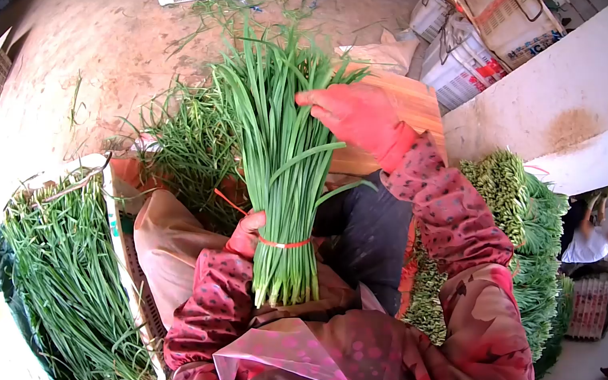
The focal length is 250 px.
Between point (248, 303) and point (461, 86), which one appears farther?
point (461, 86)

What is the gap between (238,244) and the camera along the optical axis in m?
0.392

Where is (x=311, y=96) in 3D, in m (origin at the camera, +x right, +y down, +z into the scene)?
(0.010, -0.116, 0.289)

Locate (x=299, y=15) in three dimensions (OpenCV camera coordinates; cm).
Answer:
(-2.4, -93.3, 107.2)

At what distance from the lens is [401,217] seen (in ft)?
1.581

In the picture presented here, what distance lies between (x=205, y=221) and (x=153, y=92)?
0.617 m

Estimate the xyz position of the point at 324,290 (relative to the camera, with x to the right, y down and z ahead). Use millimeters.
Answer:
(39, 189, 434)

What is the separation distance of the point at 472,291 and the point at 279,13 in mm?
1436

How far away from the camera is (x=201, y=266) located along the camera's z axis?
14.88 inches

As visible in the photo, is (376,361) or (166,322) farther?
(166,322)

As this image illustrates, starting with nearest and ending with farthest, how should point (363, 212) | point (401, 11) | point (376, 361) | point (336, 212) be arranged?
1. point (376, 361)
2. point (363, 212)
3. point (336, 212)
4. point (401, 11)

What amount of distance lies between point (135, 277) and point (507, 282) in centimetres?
71.6

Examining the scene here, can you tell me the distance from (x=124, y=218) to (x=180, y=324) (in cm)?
35.7

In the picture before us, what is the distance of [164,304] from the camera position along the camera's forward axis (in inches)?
13.95

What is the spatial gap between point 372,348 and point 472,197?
227 millimetres

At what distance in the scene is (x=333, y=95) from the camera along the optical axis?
273 mm

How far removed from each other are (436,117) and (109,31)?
5.506ft

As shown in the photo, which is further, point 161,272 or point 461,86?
point 461,86

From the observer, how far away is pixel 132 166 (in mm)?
765

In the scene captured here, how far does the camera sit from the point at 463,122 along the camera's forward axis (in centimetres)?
94.3

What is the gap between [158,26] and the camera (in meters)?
0.926

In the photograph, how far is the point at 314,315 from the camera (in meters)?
0.360

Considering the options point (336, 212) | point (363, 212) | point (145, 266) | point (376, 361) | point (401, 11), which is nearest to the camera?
point (376, 361)
